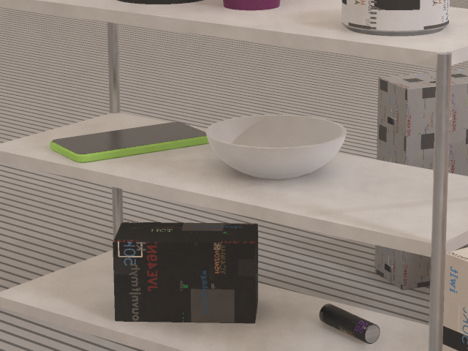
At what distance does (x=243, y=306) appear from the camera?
1.42 metres

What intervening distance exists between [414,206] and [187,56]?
1.47 meters

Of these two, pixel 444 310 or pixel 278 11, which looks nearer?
pixel 444 310

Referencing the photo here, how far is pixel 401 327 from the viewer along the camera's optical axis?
1416 millimetres

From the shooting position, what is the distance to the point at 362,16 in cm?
120.5

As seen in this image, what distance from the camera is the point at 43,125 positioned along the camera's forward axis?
222.2 cm

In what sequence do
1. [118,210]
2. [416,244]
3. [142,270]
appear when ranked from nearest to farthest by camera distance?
[416,244]
[142,270]
[118,210]

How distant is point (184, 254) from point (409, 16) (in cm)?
34.2

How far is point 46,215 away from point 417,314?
51.2 cm

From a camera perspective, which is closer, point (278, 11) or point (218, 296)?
point (278, 11)

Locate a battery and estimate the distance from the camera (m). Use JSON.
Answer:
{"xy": [349, 323], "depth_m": 1.387}

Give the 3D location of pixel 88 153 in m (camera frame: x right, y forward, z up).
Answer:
(-0.132, 1.413, 0.020)

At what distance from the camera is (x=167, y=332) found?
4.617ft

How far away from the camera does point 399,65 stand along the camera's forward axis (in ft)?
8.59

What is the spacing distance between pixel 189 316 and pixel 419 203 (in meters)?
0.27

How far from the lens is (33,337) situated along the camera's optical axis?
4.683 ft

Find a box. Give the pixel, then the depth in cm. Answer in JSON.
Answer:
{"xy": [186, 272], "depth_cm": 141.7}

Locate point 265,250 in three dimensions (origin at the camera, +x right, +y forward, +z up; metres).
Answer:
(0.034, 1.668, -0.080)

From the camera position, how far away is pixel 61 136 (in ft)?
4.95
